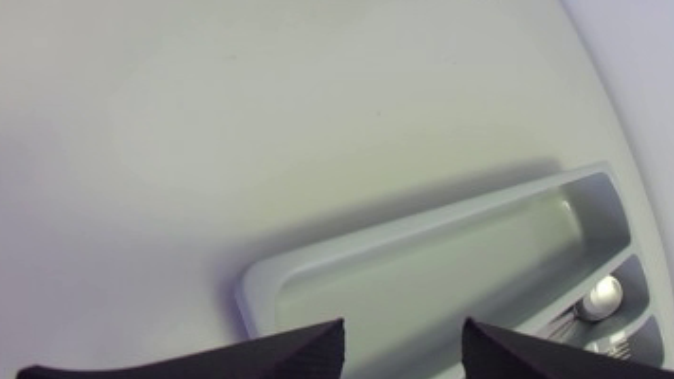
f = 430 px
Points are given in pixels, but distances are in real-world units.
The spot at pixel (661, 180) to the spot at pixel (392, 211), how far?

54.0 cm.

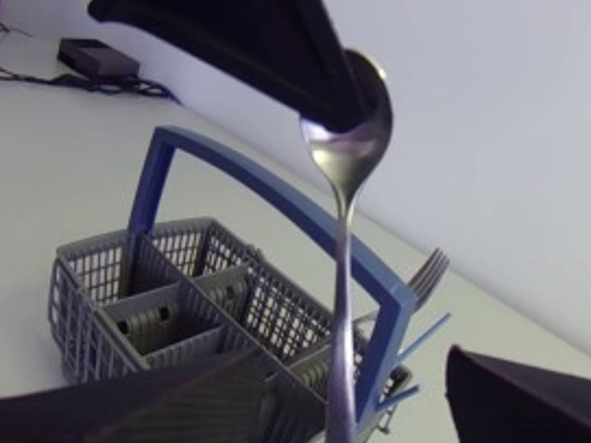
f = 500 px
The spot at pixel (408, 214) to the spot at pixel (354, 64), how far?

69.3 cm.

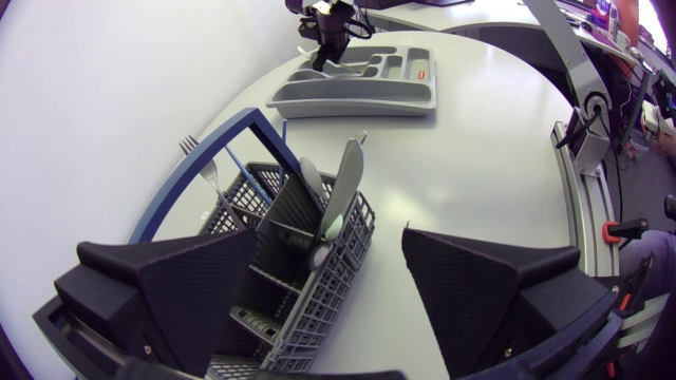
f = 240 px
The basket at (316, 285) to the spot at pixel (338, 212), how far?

6.1 cm.

